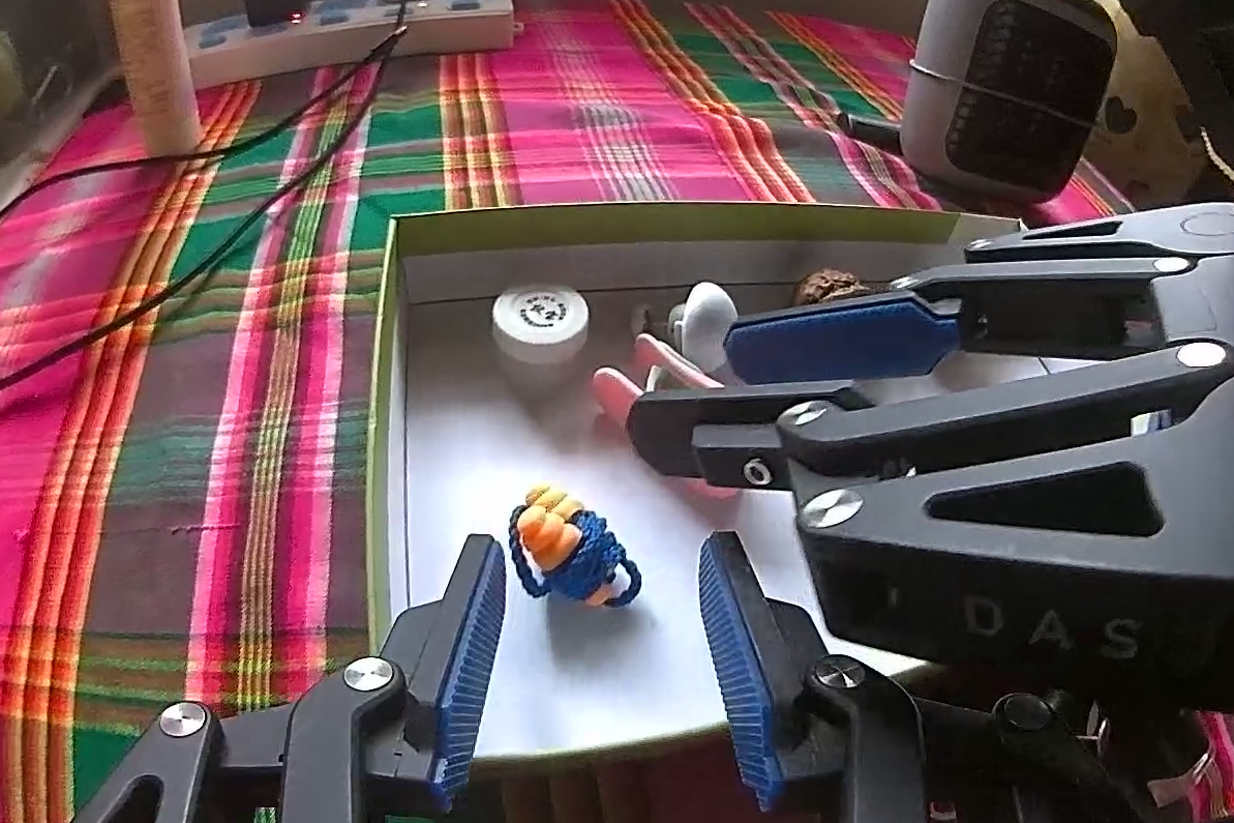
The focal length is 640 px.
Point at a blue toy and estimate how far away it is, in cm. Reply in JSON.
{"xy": [571, 561], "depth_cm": 13.1}
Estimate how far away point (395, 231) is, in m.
0.170
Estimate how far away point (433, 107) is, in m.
0.287
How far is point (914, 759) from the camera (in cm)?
5.8
